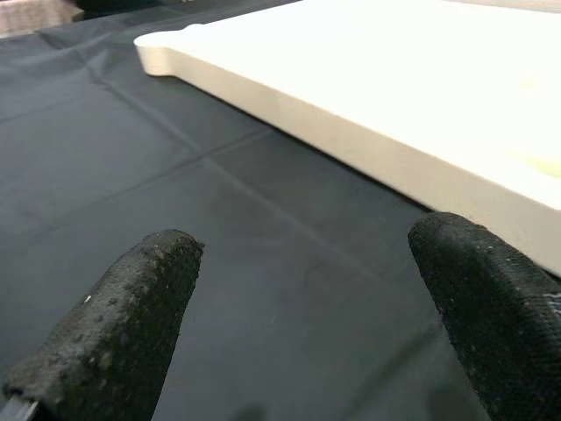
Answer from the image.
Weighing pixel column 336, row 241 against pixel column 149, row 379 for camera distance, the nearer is pixel column 149, row 379.
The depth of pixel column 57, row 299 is 0.169 m.
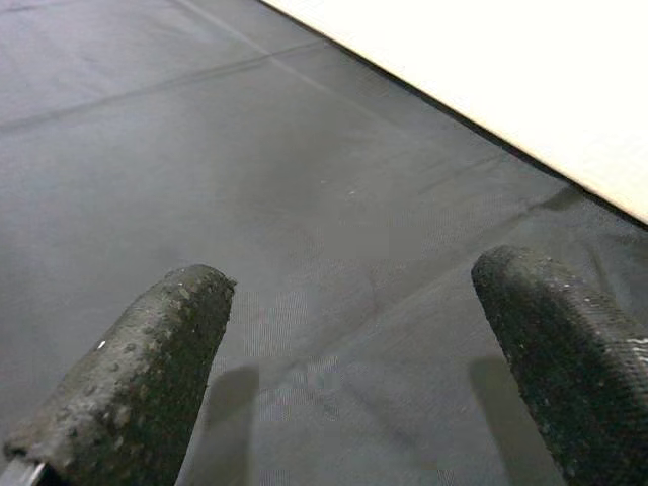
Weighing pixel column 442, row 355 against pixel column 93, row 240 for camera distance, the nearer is pixel column 442, row 355.
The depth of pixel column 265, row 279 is 0.182 m.
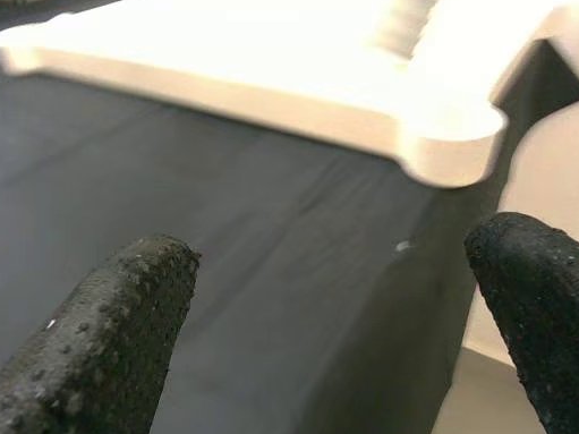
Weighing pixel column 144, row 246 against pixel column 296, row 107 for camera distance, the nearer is pixel column 144, row 246.
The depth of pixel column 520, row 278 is 0.081 m.
